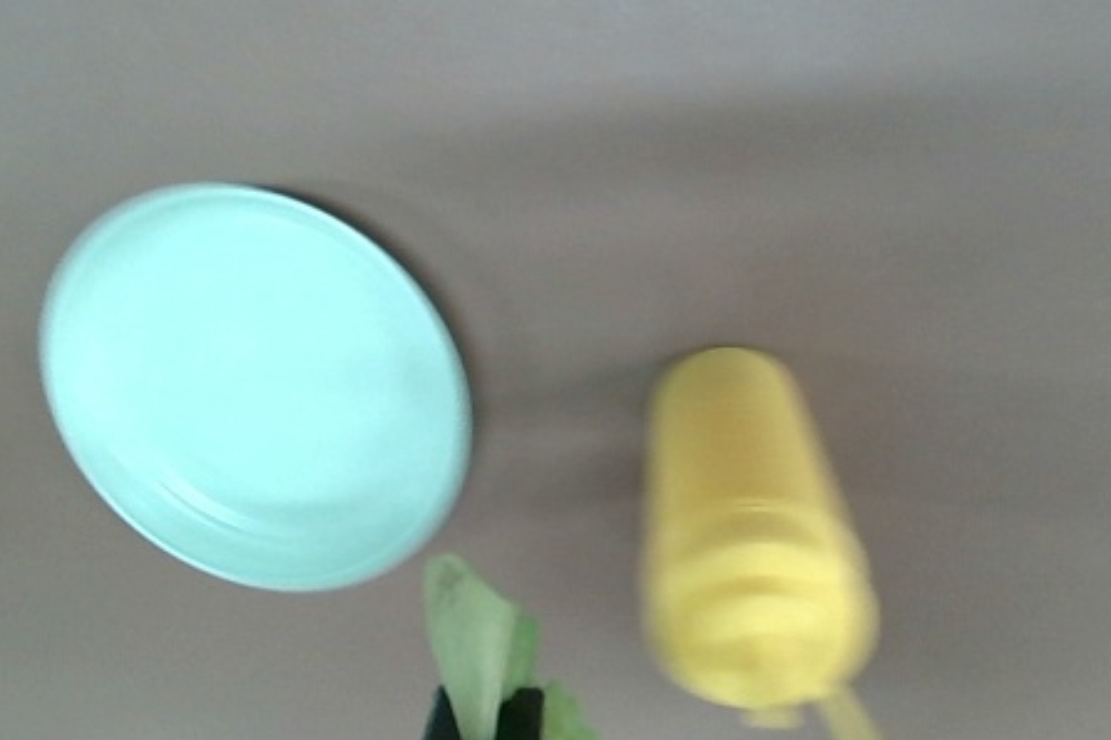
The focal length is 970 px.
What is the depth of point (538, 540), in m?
0.478
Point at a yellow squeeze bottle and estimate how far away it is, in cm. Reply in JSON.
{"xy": [759, 589], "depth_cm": 27.1}
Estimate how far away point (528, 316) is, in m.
0.432
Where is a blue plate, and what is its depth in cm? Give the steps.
Pixel: (257, 386)
Edges: (50, 285), (459, 489)
Size in pixels = √((459 − 50)² + (489 − 285)²) = 457 px
Real size ≈ 20.5 cm
Depth = focal length × real size / size in pixels = 970 × 20.5 / 457 = 43.5 cm
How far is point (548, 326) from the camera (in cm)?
43.2
